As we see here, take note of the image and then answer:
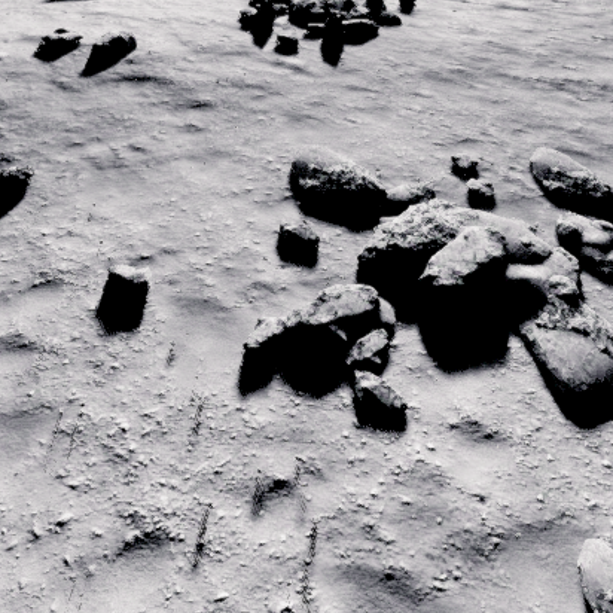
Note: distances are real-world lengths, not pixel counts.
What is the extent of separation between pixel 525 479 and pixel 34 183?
930 cm

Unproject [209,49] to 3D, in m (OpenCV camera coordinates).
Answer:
(-2.70, -7.15, 13.10)

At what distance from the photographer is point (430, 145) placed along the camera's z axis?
32.6 feet

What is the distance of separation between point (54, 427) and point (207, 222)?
12.8 ft

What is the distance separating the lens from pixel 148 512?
4.96 metres

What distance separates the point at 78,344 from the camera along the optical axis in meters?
6.34

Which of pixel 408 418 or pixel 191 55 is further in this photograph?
pixel 191 55

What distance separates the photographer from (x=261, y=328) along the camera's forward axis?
20.6 feet

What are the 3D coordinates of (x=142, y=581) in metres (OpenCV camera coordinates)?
(-1.53, 2.56, 4.55)

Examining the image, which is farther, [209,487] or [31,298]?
[31,298]

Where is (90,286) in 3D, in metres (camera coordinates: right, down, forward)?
(-3.16, -0.30, 7.02)

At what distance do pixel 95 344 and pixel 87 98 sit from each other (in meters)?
7.43

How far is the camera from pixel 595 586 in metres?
4.46

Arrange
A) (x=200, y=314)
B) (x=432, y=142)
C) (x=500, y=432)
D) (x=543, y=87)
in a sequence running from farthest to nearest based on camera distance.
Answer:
(x=543, y=87)
(x=432, y=142)
(x=200, y=314)
(x=500, y=432)

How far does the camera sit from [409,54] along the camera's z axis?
13.2 m

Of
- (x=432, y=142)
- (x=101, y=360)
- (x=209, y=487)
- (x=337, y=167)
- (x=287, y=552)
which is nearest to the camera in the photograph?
(x=287, y=552)

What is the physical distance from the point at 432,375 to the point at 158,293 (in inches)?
157

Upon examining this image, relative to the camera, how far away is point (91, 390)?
5894 mm

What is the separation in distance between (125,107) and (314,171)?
16.8ft

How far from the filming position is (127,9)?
1565cm

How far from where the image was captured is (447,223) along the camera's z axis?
7.53 meters

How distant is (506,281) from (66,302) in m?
6.39

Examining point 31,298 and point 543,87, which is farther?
point 543,87
